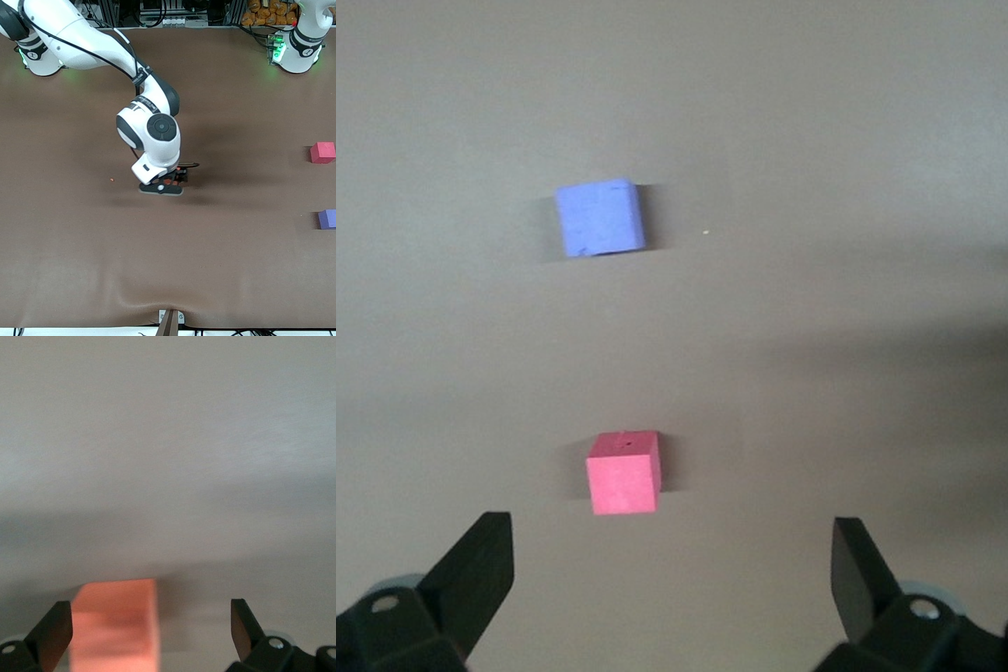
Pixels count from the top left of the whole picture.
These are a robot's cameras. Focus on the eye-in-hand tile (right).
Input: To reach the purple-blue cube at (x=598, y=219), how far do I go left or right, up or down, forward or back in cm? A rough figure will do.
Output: left: 8; up: 14; forward: 31
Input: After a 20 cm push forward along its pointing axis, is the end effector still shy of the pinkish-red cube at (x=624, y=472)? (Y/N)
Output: Y
